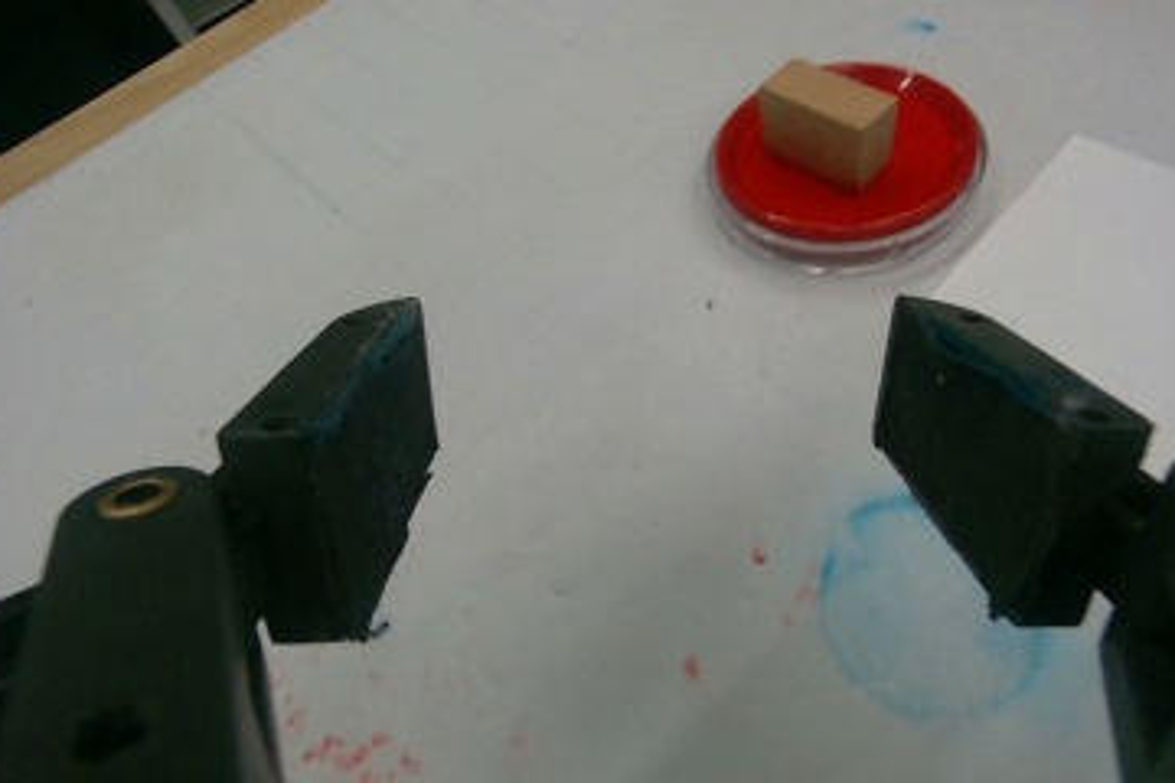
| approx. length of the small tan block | 3.9 centimeters. |
